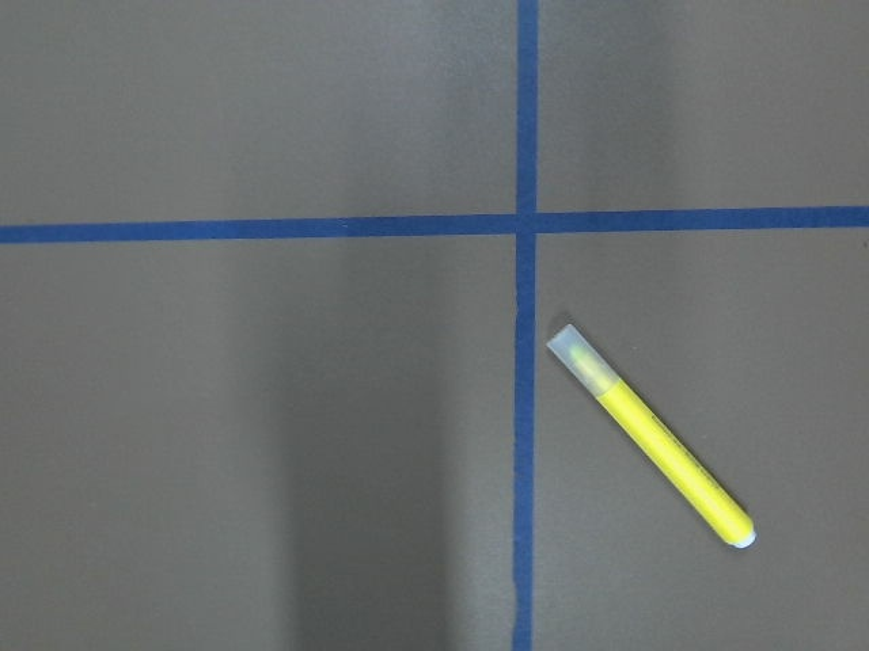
[INFO] true width of the yellow pen (centimeters): 1.6
[INFO] the yellow pen tip-to-tip length (centimeters): 13.4
